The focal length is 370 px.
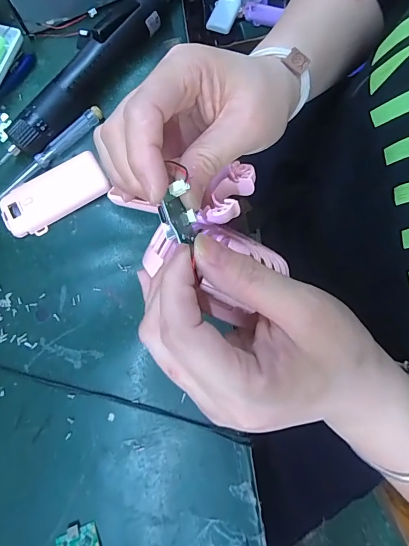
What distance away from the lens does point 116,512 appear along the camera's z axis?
320 millimetres

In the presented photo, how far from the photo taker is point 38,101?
28.9cm

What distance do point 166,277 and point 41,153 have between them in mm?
226

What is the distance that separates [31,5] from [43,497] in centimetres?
41.2

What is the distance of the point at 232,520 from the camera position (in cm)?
32.3

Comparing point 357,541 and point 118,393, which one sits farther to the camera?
point 357,541

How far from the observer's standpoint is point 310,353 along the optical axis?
0.576 ft

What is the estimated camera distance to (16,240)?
0.316 m

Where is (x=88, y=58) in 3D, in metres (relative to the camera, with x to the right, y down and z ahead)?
(-0.107, -0.198, 0.291)

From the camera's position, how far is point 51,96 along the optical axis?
28.9 cm

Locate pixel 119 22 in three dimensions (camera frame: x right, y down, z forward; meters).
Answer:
(-0.080, -0.232, 0.288)

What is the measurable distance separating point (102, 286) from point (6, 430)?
0.130m

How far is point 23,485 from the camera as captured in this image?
31.7 centimetres

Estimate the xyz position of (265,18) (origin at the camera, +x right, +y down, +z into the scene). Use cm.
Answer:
(11.2, -48.4, 61.1)

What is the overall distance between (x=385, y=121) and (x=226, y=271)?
14.8 cm

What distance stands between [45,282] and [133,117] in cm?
21.2

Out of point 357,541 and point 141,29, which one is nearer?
point 141,29

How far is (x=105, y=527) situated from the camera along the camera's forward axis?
1.047 ft

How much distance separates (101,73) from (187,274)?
25.1 centimetres

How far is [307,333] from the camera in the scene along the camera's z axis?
17.7 cm

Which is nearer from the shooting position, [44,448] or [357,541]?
[44,448]
